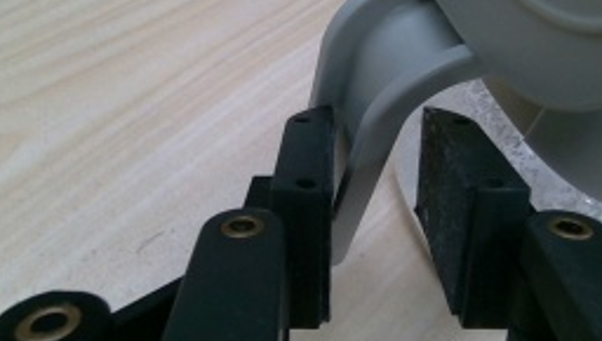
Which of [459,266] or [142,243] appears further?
[142,243]

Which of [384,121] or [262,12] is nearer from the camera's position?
[384,121]

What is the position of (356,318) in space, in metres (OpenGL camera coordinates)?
(0.016, -0.041, -0.143)

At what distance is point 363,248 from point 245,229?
0.273ft

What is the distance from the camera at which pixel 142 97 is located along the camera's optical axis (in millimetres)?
183

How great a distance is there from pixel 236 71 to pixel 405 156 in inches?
2.77

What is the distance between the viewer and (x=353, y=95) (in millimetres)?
112

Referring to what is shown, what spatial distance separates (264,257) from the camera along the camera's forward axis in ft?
0.23

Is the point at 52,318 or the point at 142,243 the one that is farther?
the point at 142,243

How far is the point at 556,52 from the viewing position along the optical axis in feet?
0.22

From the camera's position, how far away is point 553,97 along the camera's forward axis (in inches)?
2.82

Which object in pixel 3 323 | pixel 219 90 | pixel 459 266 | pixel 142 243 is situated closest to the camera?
pixel 3 323

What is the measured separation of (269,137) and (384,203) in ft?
0.15

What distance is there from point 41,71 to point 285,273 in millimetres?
154

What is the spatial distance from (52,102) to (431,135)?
133mm

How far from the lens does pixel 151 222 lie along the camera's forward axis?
0.516 feet

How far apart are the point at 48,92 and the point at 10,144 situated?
0.02m

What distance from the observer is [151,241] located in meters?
0.15

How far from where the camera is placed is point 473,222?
0.08 metres

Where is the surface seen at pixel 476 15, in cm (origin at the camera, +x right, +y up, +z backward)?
(2.9, 2.6, -8.1)

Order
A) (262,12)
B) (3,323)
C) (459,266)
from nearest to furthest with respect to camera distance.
1. (3,323)
2. (459,266)
3. (262,12)

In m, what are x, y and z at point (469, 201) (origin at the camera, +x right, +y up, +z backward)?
(0.027, -0.005, -0.080)

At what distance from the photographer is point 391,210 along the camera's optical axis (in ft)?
0.53
